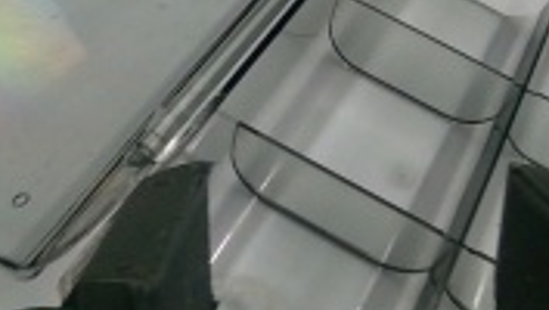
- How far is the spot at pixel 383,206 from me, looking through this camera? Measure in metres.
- 0.160m
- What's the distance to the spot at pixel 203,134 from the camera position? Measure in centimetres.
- 14.5cm
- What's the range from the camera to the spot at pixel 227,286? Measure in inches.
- 6.5in
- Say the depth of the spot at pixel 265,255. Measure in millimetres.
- 172mm
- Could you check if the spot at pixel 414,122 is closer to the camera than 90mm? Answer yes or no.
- No
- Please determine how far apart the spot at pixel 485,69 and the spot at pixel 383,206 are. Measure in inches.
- 2.2in
